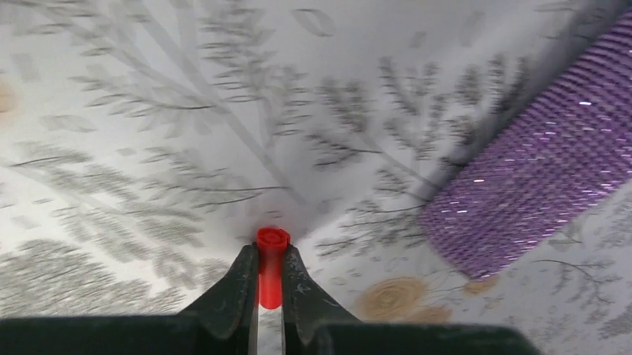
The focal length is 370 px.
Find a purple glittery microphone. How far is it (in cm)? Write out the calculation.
Pixel: (541, 187)
Edge pixels: (519, 114), (601, 199)
Apparent size = √((601 − 519)² + (199 − 114)²) = 118 px
True size ≈ 3.7 cm
Depth = focal length × true size ÷ apparent size = 370 × 3.7 ÷ 118 = 11.6 cm
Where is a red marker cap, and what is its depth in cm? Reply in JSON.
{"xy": [272, 254], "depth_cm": 12.8}
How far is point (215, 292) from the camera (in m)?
0.091
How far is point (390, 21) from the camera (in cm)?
10.6
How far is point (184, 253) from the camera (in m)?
0.149
